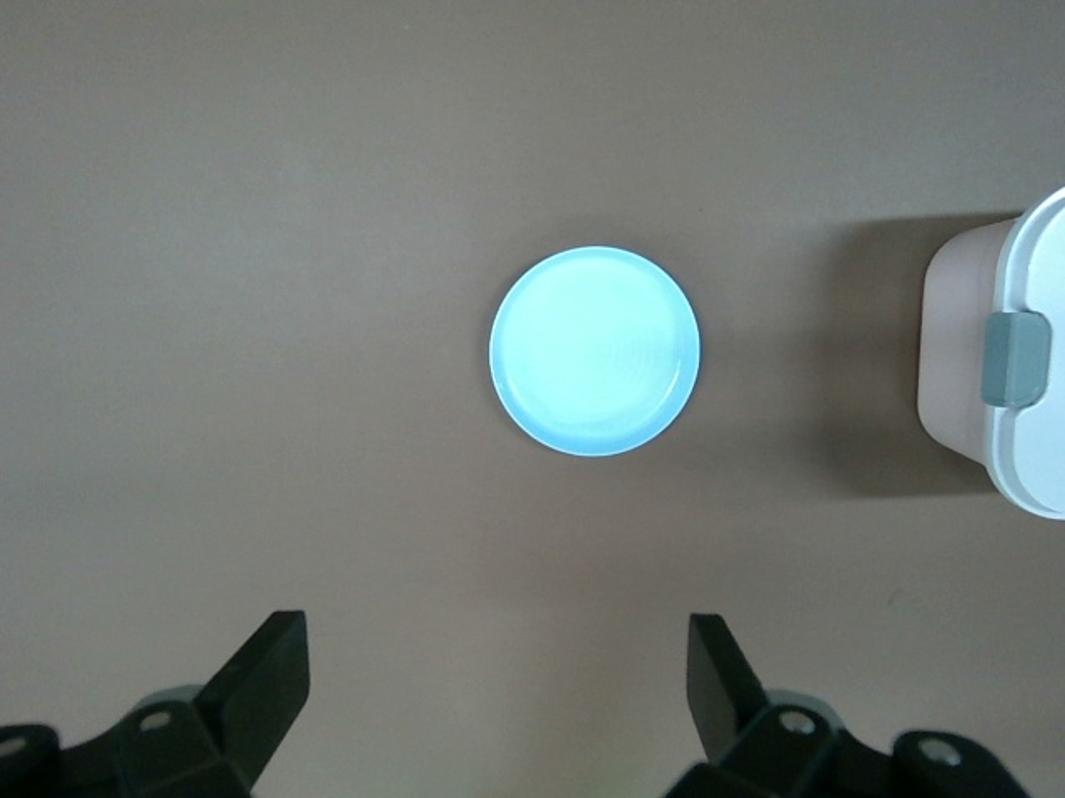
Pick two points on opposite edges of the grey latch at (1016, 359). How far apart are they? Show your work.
Physical span ≈ 6.6 cm
Opposite edges: (1013, 409), (1019, 311)
Span in pixels = sqrt((1019 - 1013)^2 + (409 - 311)^2) = 98 px
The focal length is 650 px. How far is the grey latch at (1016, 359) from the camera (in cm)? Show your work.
Distance from the camera = focal length * physical span / span in pixels = 650 * 6.6 / 98 = 43.8 cm
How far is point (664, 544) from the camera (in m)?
0.620
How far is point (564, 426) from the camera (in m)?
0.593
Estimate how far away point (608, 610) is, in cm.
63.2
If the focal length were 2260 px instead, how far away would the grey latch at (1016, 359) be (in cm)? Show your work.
Distance from the camera = focal length * physical span / span in pixels = 2260 * 6.6 / 98 = 152.2 cm
